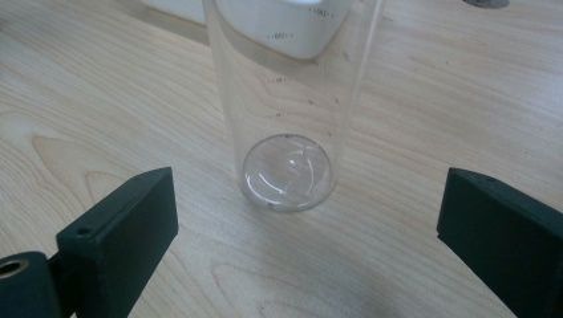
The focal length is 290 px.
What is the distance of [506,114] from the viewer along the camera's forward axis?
7.83 inches

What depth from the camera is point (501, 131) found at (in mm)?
189

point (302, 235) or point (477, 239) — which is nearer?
point (477, 239)

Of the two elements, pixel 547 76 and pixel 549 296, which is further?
pixel 547 76

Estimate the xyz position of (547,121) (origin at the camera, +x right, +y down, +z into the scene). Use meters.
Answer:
(0.181, -0.025, 0.194)

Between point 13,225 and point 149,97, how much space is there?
4.38 inches

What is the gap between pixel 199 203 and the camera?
15.8 cm

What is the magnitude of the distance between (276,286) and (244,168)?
5.7 cm

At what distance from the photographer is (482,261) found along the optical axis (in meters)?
0.076

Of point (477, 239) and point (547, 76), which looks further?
point (547, 76)

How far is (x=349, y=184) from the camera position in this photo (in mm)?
165

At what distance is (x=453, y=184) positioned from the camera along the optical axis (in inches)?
3.36

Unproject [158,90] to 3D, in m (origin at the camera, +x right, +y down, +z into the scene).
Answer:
(-0.093, -0.052, 0.218)

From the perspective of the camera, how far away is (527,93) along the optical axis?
0.698ft

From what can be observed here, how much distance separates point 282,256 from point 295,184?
3.5 cm

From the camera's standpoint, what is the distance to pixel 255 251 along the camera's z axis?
0.141 meters

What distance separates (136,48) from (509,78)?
0.311 meters
